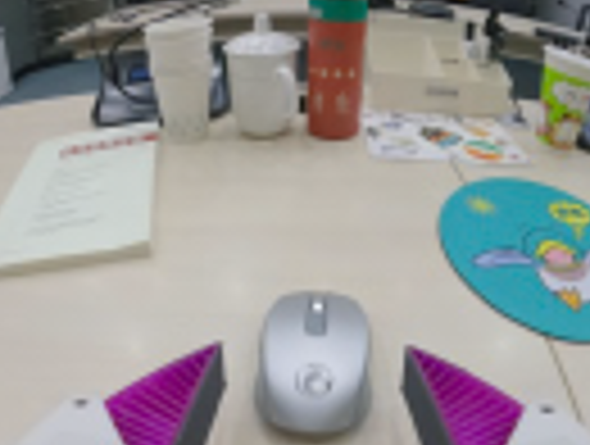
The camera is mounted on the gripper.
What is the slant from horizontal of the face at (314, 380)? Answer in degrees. 8
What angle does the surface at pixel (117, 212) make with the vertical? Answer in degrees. 88
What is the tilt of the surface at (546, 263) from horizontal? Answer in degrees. 1
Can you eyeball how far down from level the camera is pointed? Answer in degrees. 38
